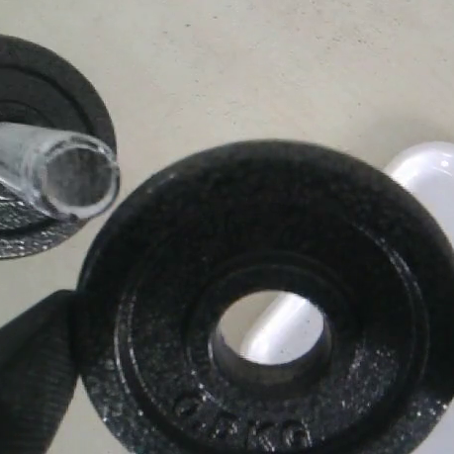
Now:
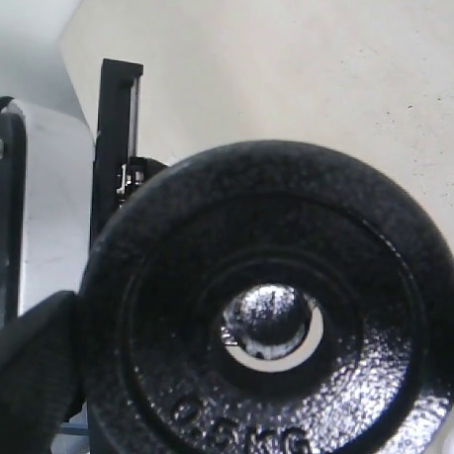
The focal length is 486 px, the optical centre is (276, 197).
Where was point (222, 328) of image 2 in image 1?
moved
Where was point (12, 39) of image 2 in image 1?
out of view
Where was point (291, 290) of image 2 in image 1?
moved
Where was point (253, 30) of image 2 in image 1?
out of view
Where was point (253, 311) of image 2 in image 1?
moved
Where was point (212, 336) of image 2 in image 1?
moved
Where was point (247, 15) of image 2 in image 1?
out of view
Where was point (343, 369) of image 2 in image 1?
moved
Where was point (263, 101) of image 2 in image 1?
[19, 22]
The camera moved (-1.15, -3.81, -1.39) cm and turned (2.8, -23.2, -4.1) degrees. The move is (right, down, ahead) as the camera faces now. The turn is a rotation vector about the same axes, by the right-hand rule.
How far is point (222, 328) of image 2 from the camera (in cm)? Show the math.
Same point in image 1: it moved, so can't triangulate
Estimated depth: about 9.5 cm
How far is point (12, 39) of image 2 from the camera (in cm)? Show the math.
Same point in image 1: out of view, so can't triangulate
Estimated depth: about 77.5 cm
